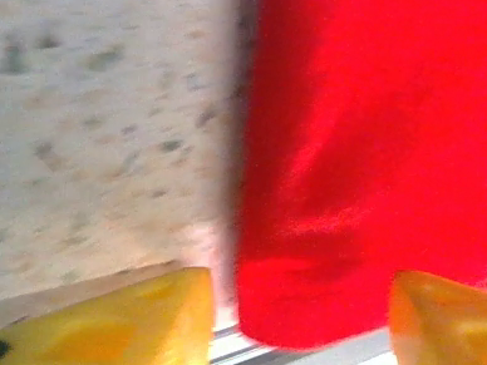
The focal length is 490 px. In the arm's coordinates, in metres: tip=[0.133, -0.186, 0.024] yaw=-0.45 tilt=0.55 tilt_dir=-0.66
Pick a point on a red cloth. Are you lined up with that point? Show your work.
Red cloth: pixel (476, 57)
Where the gripper would land: (280, 267)
Error right in the image: about 0.044 m
Error up in the image: about 0.037 m
Image right, in the arm's axes = (cos(yaw), sin(yaw)) = (cos(-0.45), sin(-0.45)) = (0.900, -0.435)
Image up, in the arm's axes = (-sin(yaw), cos(yaw)) = (0.435, 0.900)
Move = error right * image right + error up * image up = 0.044 * (0.900, -0.435) + 0.037 * (0.435, 0.900) = (0.056, 0.014) m
Goal = tip + move = (0.133, -0.186) + (0.056, 0.014) = (0.189, -0.172) m
Distance to move = sqrt(0.056^2 + 0.014^2) = 0.058 m
Lined up (within 0.02 m)? 0.058 >= 0.02, so no
